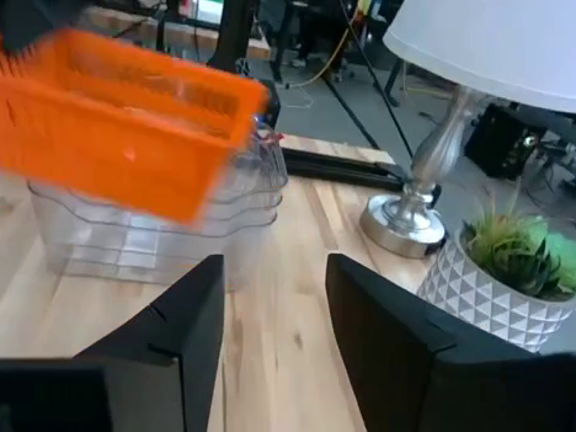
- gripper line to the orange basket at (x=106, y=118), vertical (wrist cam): 0.033 m up
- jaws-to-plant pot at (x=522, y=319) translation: 0.251 m to the right, 0.176 m down, 0.224 m forward
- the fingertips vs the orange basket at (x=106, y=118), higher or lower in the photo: lower
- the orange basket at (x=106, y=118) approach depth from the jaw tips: 0.073 m
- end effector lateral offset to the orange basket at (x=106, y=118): 0.069 m to the left
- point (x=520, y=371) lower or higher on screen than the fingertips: lower
